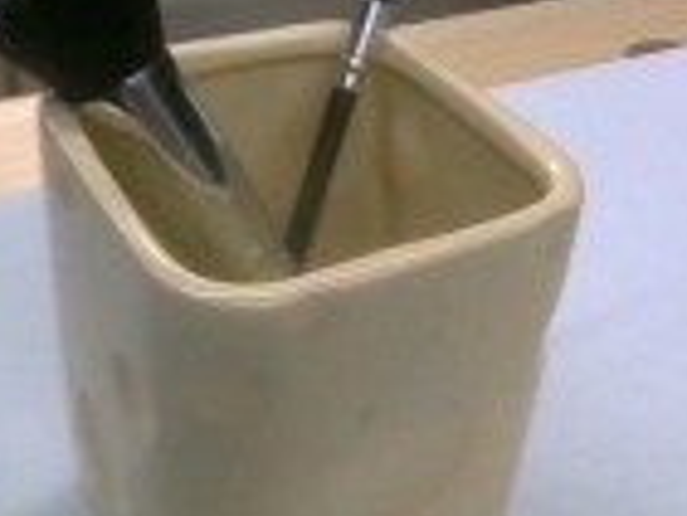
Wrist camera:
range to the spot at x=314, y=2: 172.4 cm
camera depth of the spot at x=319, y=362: 16.5 cm
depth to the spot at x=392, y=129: 23.2 cm
